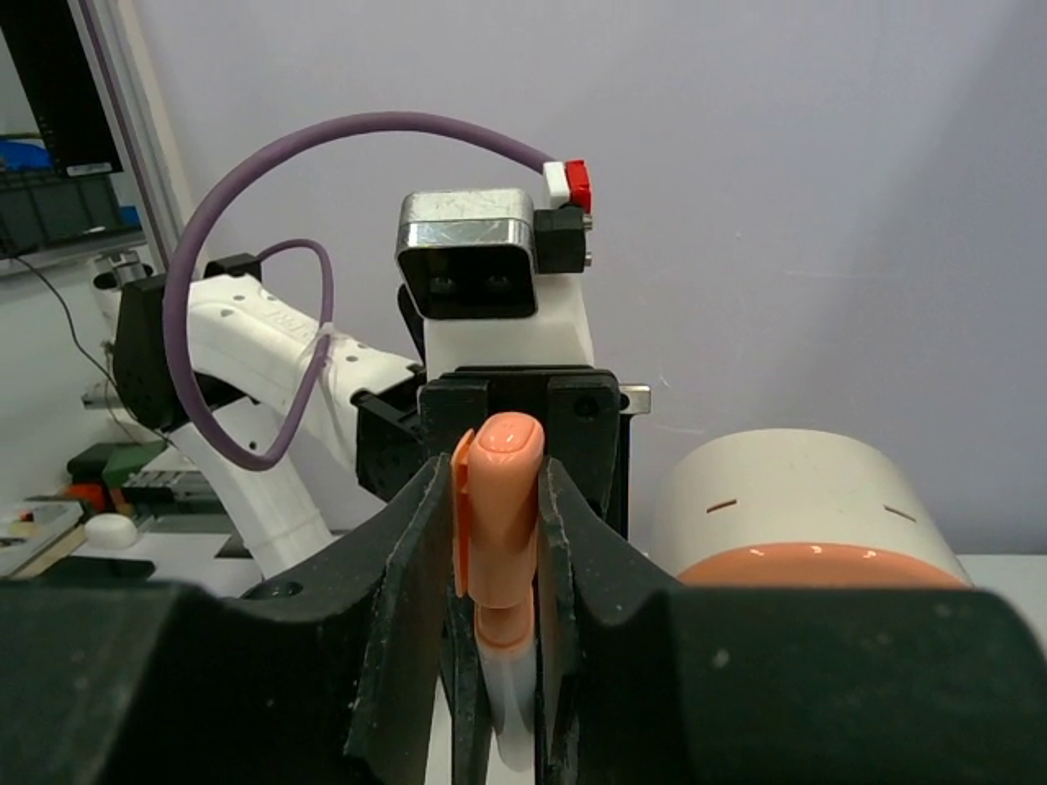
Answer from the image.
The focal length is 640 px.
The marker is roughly 18 mm across.
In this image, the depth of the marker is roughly 130 mm.
